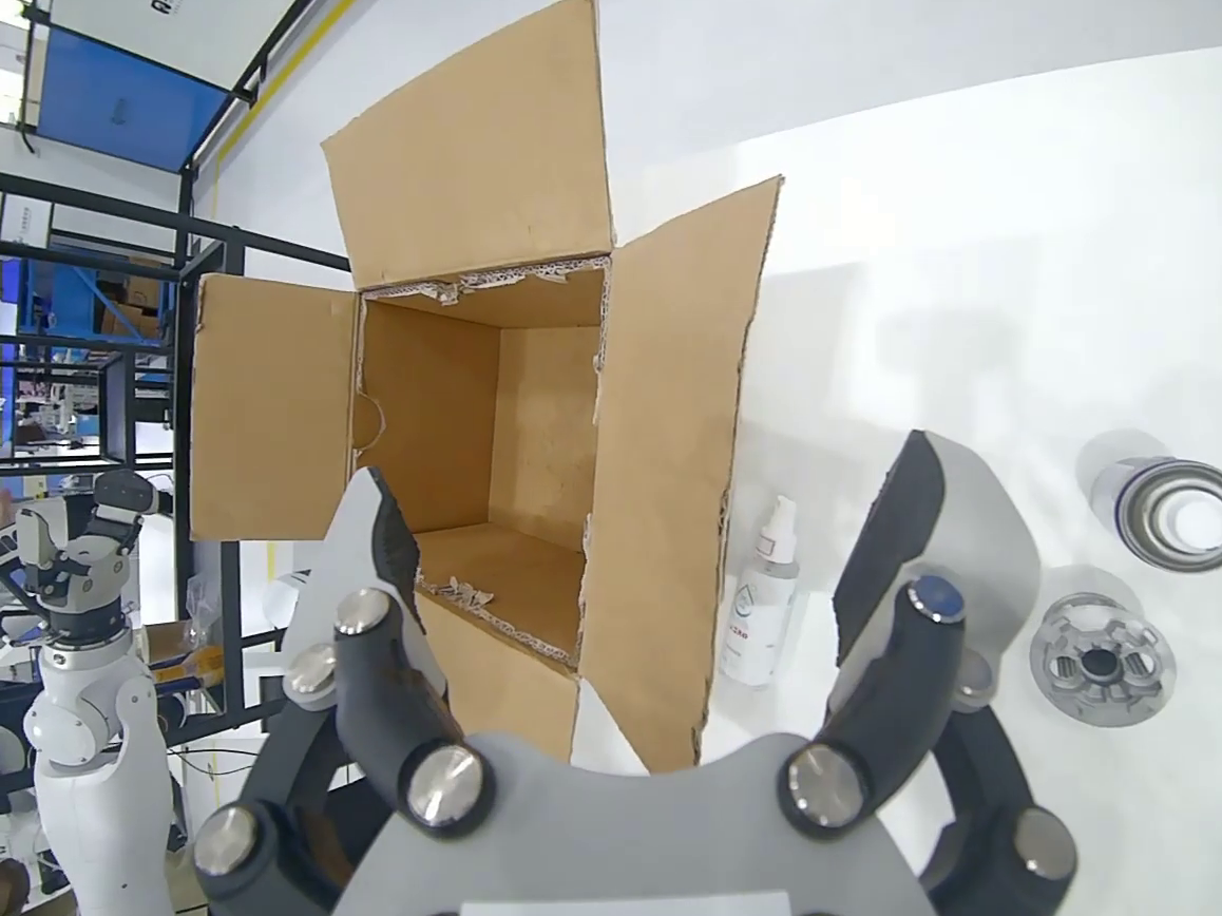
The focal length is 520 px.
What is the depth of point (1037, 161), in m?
0.295
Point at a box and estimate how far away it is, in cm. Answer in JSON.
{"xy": [477, 168], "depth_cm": 32.0}
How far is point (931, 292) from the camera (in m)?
0.330
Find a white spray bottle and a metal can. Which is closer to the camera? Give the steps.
White spray bottle: at (761, 596), depth ≈ 35.5 cm
Metal can: at (1169, 501), depth ≈ 18.1 cm
Depths: 18.1 < 35.5
Answer: metal can
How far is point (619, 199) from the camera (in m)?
0.482
